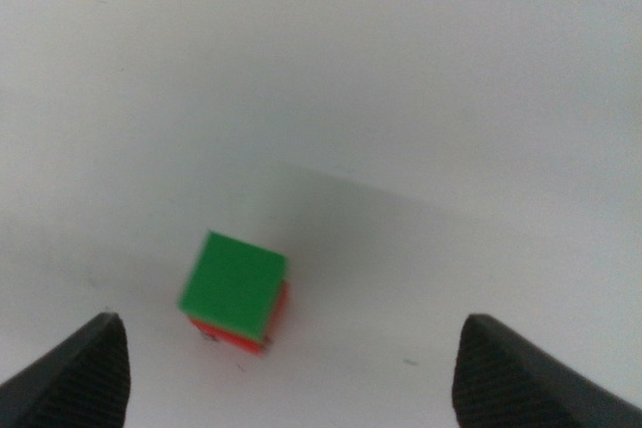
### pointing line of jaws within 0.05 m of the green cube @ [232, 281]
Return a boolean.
False

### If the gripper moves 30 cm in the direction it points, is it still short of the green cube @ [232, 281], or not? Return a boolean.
False

